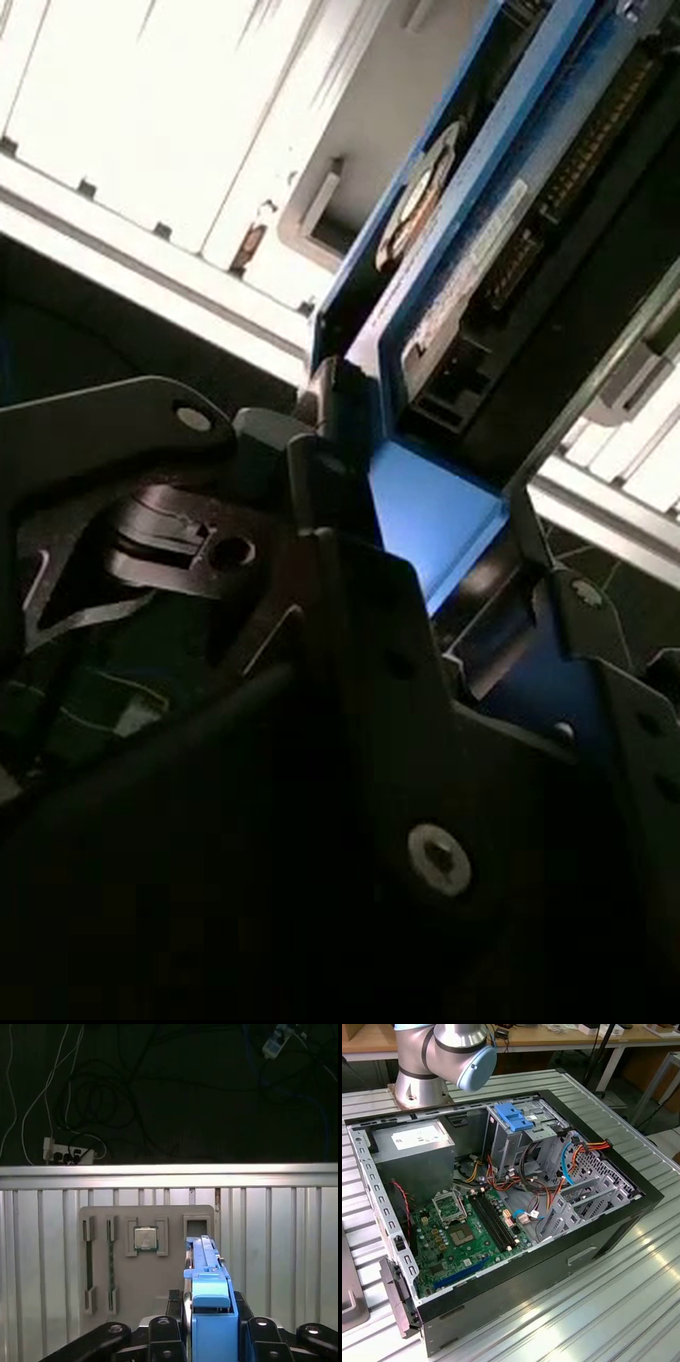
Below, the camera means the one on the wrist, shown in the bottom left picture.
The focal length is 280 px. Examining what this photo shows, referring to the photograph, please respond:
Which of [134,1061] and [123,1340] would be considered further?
[134,1061]

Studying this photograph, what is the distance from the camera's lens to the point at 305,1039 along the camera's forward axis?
3.964 ft

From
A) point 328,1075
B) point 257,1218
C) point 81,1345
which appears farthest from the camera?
point 328,1075

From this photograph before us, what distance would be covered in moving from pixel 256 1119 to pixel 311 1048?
0.402m

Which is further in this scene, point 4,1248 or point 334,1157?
point 334,1157

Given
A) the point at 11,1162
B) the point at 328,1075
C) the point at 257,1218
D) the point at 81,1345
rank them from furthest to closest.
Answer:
1. the point at 11,1162
2. the point at 328,1075
3. the point at 257,1218
4. the point at 81,1345

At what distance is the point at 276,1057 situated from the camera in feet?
4.009

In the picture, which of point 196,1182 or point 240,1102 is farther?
point 240,1102

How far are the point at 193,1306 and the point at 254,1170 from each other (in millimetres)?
337

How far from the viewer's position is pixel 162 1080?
1263 millimetres

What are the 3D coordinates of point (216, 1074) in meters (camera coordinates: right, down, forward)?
(0.215, -0.531, 1.244)

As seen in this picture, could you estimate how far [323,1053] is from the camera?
47.53 inches

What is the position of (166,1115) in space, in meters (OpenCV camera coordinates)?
(-0.010, -0.348, 1.267)

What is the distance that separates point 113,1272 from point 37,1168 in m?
0.202

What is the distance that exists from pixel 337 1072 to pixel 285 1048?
10.33 inches

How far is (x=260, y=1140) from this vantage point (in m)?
1.242

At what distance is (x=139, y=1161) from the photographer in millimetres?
1283

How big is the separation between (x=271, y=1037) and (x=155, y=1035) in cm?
52.1

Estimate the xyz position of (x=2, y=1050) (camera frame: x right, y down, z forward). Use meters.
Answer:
(-0.758, -0.651, 1.332)

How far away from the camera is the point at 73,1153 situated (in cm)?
128.7

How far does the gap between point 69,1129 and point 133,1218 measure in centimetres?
102.1

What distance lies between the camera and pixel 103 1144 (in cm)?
129.4

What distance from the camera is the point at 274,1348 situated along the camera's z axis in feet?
0.292
